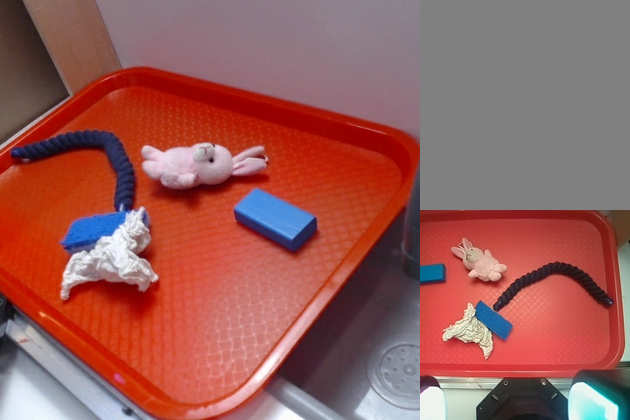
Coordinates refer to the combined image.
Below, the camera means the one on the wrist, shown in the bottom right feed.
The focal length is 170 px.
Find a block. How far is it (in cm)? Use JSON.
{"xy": [427, 273], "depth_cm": 29.9}
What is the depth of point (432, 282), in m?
0.30
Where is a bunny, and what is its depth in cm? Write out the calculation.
Location: (479, 262)
Edges: (470, 270), (487, 249)
Size in the image = √((487 − 470)² + (270 − 249)²) = 27 px
Physical size ≈ 4.6 cm
Depth = focal length × physical size ÷ size in the image = 170 × 4.6 ÷ 27 = 29.0 cm
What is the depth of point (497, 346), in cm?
29.3
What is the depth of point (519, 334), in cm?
29.3
